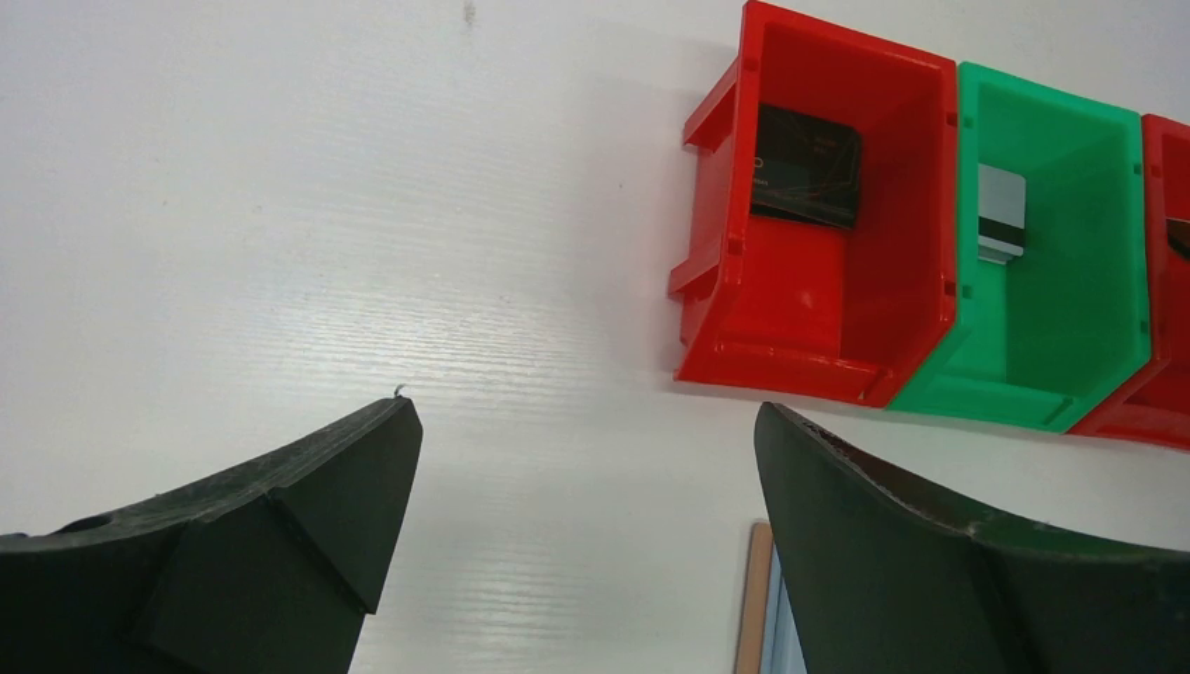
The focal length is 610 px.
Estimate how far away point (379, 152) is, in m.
0.31
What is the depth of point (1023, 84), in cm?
32.1
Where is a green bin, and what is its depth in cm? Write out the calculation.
Location: (1043, 347)
Edge pixels: (1010, 424), (1077, 98)
Size in pixels = sqrt((1077 - 1010)^2 + (424 - 98)^2) = 333 px
Physical size: about 18.2 cm
Distance = focal length * physical size / size in pixels = 610 * 18.2 / 333 = 33.3 cm
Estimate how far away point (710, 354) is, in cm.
29.3
